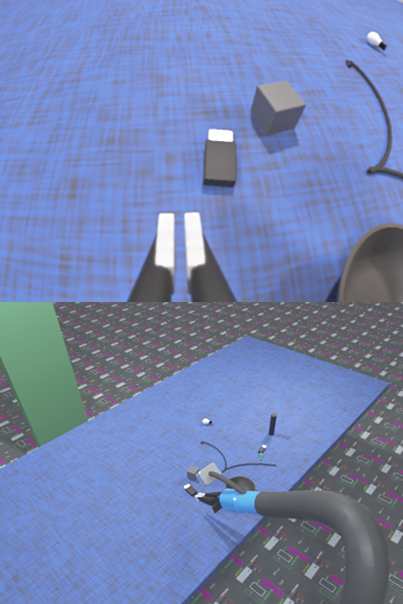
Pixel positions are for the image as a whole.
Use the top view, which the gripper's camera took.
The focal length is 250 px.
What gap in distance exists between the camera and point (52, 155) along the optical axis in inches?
7.07

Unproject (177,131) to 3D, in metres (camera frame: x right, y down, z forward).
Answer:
(-0.019, -0.015, 0.199)

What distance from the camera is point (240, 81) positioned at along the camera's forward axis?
0.781 ft

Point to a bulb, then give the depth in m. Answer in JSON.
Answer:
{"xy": [376, 41], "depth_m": 0.305}

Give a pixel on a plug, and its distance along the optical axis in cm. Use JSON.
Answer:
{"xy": [220, 160], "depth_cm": 17.4}

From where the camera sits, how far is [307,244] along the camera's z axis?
15.2 centimetres

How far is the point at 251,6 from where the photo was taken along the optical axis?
0.348 metres

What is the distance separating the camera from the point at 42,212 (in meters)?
0.152

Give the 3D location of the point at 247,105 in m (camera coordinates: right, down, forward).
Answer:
(0.041, -0.040, 0.220)

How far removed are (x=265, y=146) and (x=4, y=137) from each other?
233 millimetres

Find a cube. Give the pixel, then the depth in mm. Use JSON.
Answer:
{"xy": [277, 107], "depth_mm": 179}

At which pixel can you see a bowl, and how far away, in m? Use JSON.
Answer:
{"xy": [387, 295], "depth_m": 0.125}

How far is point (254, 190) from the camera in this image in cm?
17.3

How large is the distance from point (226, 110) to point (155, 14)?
206 mm

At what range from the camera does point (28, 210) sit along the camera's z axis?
15.1 cm

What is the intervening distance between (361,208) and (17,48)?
44.3cm

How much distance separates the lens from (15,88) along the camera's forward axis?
0.738ft

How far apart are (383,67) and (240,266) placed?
33.4cm
